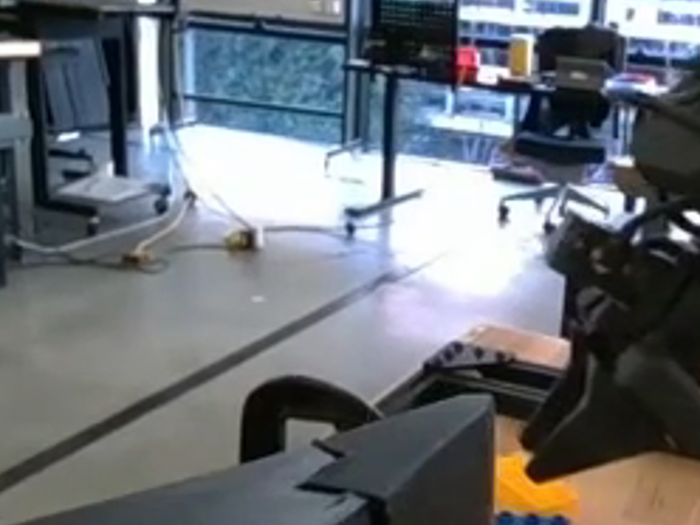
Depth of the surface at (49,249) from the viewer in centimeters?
About 391 cm.
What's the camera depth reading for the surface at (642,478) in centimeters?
About 63 cm.
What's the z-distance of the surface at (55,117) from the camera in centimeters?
About 437 cm.
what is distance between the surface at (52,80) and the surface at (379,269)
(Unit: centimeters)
About 167 cm.
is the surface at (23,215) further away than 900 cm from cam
No.
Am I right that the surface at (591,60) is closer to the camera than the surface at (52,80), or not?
Yes.
